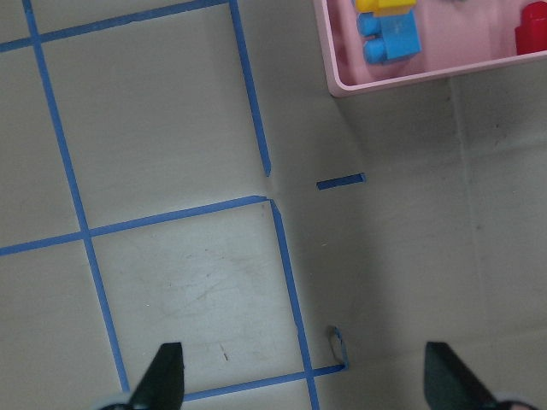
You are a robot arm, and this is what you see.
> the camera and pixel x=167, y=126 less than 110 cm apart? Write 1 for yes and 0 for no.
1
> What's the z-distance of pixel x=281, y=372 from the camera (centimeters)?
It's about 51.8 cm away.
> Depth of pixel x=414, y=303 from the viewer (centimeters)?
50.9 cm.
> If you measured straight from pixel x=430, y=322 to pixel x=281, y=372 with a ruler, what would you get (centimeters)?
It's about 20.4 cm.
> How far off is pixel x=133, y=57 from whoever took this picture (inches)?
Depth: 18.7 in.
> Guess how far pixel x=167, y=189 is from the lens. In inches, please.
The depth is 19.4 in.
